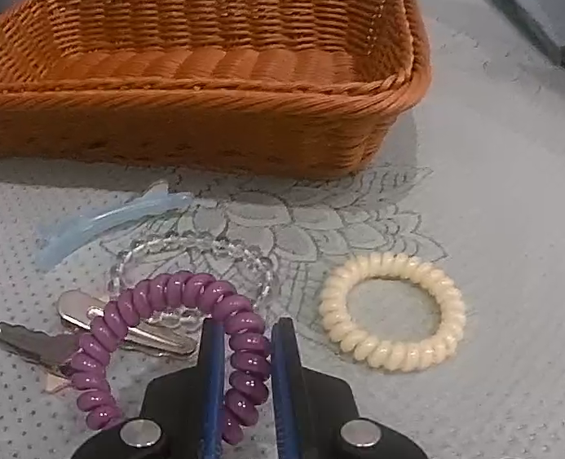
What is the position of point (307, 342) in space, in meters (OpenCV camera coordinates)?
(0.009, 0.041, 0.179)

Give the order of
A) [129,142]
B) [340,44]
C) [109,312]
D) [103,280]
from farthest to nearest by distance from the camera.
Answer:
1. [340,44]
2. [129,142]
3. [103,280]
4. [109,312]

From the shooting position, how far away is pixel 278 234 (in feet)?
0.723

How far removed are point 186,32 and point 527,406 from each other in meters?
0.325

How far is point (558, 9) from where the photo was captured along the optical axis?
39.8cm

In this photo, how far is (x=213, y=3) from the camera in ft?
1.106

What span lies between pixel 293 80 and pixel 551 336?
0.209m

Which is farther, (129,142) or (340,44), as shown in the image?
(340,44)

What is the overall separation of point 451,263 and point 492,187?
65 mm

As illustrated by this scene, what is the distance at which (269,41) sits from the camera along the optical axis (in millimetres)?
338

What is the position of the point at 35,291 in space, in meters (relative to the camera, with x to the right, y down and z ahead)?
(-0.107, 0.028, 0.199)

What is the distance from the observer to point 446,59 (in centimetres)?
36.8

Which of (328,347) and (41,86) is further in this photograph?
(41,86)

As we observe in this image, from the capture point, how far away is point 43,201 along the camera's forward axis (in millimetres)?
245

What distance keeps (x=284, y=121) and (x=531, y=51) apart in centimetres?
33.2

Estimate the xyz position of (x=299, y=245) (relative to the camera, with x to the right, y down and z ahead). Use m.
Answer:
(0.007, 0.007, 0.216)

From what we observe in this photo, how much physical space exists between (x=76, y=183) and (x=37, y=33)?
0.172 metres

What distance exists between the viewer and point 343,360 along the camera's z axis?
173 mm

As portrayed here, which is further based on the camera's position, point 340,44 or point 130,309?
point 340,44

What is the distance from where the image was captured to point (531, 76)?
1.184ft

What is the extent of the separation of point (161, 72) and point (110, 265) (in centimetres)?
15.0

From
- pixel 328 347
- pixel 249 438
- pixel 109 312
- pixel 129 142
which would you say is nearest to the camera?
pixel 109 312

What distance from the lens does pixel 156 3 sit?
0.344m
